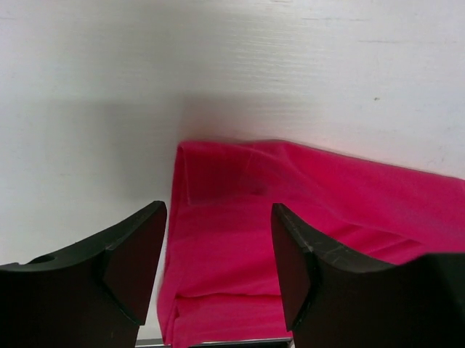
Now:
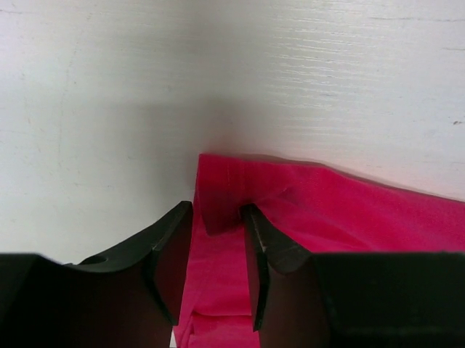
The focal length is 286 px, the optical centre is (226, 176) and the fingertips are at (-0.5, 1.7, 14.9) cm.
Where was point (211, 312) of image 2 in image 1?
[193, 293]
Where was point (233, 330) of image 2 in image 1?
[215, 310]
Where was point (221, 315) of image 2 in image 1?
[204, 293]
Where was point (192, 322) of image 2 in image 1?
[176, 305]
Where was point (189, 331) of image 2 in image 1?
[174, 316]
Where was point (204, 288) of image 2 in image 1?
[187, 268]
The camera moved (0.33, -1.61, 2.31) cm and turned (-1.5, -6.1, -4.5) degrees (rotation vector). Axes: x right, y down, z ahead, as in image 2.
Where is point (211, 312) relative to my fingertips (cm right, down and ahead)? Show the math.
Same point in image 1: (193, 293)
Lens distortion: small
With the camera's turn undone = (193, 293) rotated by (1.5, 6.1, 4.5) degrees = (215, 282)
Disparity in y = 282 - 312 = -30 px
Pixels from centre = 282 - 176 = 106 px
Depth = (focal length * move down - pixels from centre * move ahead) / disparity = (286 * (-1.61) - 106 * 2.31) / (-30) = (-460.46 - 244.86) / (-30) = -705.32 / (-30) = 23.5 cm
Right of the camera = (x - centre x) * depth / focal length = (211 - 226) * 23.5 / 286 = -1.2 cm
Down from the camera = (y - centre y) * depth / focal length = (312 - 176) * 23.5 / 286 = 11.2 cm
Offset = (right, down, depth) - fingertips = (-1.2, 11.2, 23.5) - (-0.5, 1.7, 14.9) = (-0.7, 9.5, 8.6) cm
Is that point where the fingertips would close? no
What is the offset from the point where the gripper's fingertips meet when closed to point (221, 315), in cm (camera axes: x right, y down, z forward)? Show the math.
Same point in image 1: (204, 293)
Lens distortion: small
With the camera's turn undone = (204, 293) rotated by (1.5, 6.1, 4.5) degrees = (226, 283)
Disparity in y = 283 - 315 = -32 px
Pixels from centre = 283 - 176 = 107 px
Depth = (focal length * move down - pixels from centre * move ahead) / disparity = (286 * (-1.61) - 107 * 2.31) / (-32) = (-460.46 - 247.17) / (-32) = -707.63 / (-32) = 22.1 cm
Right of the camera = (x - centre x) * depth / focal length = (221 - 226) * 22.1 / 286 = -0.4 cm
Down from the camera = (y - centre y) * depth / focal length = (315 - 176) * 22.1 / 286 = 10.7 cm
Offset = (right, down, depth) - fingertips = (-0.4, 10.7, 22.1) - (-0.5, 1.7, 14.9) = (0.1, 9.0, 7.2) cm
Is that point where the fingertips would close? no
